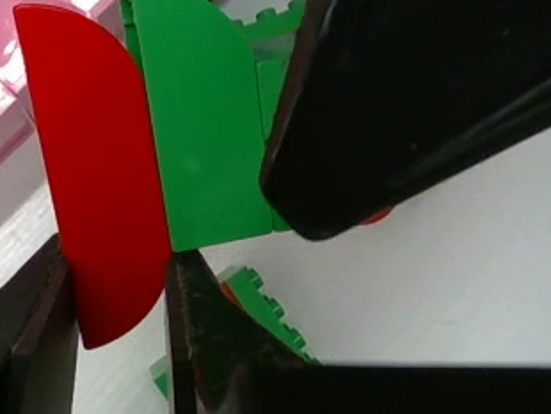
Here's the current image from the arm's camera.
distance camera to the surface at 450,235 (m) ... 0.359
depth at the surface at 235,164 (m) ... 0.123
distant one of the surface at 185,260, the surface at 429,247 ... surface at 429,247
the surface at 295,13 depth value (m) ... 0.313
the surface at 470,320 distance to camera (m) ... 0.359
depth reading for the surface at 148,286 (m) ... 0.127
